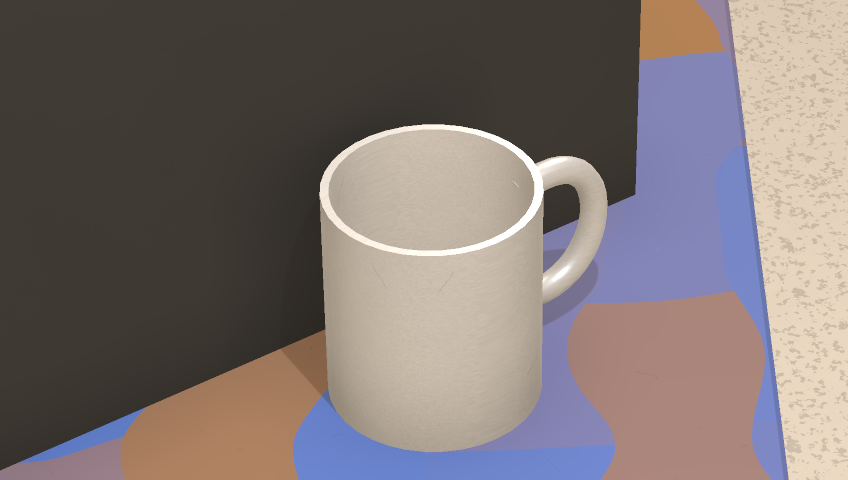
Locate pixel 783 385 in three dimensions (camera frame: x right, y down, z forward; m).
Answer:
(0.251, 0.101, 2.233)

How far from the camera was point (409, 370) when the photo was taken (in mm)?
1093

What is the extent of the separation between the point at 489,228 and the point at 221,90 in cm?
11.8

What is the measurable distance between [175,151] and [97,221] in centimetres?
3.5

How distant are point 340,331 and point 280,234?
0.049 meters

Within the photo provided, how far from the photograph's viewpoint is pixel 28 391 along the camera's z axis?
43.24 inches

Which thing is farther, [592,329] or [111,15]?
[592,329]

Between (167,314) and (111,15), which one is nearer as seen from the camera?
(111,15)

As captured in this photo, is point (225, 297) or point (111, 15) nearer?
point (111, 15)

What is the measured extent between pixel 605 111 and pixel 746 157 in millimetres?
81

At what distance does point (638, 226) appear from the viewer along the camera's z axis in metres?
1.216

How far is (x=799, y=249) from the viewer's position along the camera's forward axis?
7.737 ft

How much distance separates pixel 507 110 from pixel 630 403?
0.389ft

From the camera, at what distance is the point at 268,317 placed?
1.149 metres

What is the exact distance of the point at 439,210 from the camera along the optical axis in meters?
1.142

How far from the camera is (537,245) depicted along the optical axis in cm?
109.1

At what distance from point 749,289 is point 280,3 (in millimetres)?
223

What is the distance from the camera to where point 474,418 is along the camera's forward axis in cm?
110.8

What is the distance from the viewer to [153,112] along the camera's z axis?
1.068m

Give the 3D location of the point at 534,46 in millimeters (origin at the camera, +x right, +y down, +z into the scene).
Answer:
(40, -70, 1159)

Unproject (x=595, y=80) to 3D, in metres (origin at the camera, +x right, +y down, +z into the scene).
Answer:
(0.064, -0.059, 1.187)
